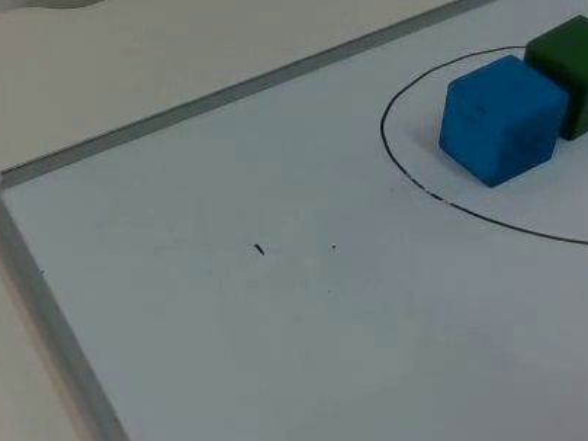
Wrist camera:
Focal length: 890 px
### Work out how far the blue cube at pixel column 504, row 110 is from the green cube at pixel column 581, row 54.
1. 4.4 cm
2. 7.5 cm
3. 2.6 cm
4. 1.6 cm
2. 7.5 cm

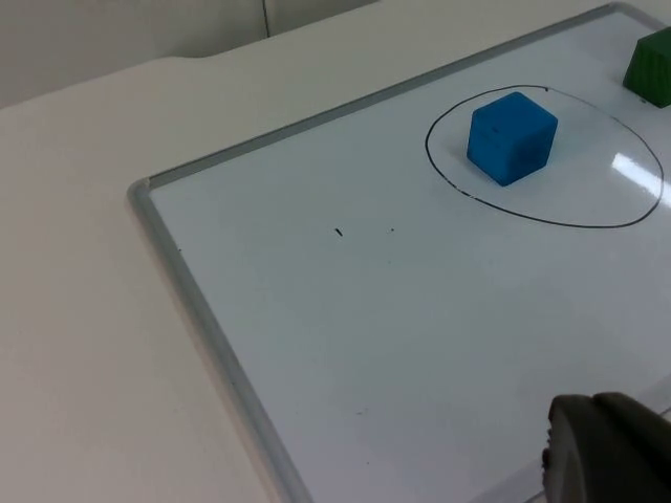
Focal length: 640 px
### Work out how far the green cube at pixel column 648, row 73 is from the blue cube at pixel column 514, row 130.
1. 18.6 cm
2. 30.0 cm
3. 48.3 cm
1. 18.6 cm

